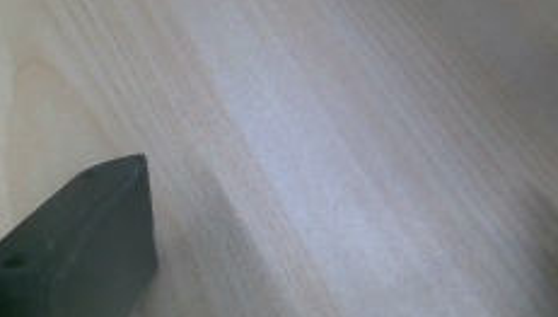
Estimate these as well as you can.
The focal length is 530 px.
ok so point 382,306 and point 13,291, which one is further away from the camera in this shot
Point 382,306
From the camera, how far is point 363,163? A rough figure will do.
Approx. 11 cm
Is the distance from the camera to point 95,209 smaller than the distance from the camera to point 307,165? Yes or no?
Yes
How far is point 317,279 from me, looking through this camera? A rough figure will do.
Approx. 10 cm
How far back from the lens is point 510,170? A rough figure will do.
Approx. 11 cm
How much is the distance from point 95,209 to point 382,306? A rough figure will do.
Approx. 5 cm
